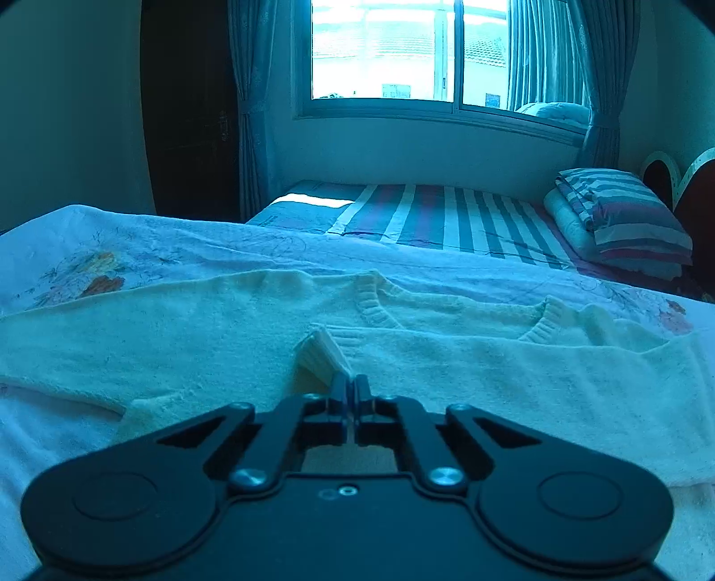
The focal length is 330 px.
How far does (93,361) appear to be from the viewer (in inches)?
7.87

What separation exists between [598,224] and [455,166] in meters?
0.872

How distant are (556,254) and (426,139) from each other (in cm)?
93.6

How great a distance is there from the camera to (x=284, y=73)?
58.52 inches

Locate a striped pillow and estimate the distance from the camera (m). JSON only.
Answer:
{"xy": [626, 214], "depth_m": 0.855}

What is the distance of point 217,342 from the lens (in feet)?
0.731

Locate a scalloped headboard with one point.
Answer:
(670,178)

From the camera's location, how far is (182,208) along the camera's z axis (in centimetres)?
205.9

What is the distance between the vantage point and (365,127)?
5.255 ft

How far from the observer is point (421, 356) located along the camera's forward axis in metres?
0.206

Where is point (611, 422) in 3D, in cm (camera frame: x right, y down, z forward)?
(16.2, 7.2, 15.0)

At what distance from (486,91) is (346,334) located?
10.193ft

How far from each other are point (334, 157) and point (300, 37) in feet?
2.542

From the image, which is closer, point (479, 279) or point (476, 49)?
point (479, 279)

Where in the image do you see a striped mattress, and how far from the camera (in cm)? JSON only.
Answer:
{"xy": [437, 214], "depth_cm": 132.6}

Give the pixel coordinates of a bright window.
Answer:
[402, 54]

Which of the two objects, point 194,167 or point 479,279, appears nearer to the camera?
point 479,279

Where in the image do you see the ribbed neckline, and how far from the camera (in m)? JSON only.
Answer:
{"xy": [455, 313], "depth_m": 0.249}

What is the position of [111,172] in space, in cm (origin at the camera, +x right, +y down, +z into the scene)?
(-162.1, -90.2, 170.7)

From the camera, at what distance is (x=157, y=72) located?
155.1 centimetres

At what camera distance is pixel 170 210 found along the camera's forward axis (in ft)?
6.879

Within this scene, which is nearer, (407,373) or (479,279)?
(407,373)
